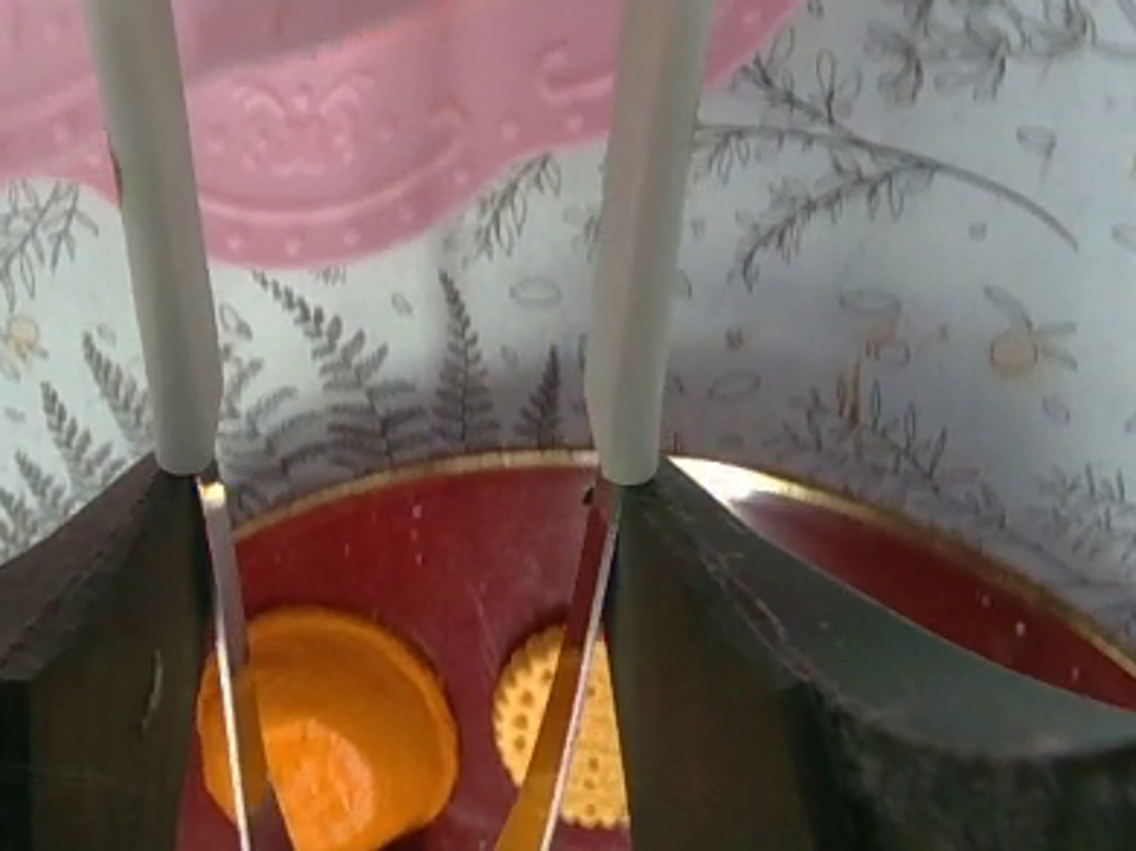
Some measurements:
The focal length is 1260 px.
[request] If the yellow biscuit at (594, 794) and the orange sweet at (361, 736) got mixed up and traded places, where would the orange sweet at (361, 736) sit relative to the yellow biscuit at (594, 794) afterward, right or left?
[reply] Right
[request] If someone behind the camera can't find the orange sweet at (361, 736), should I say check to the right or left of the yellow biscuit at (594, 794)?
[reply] Left
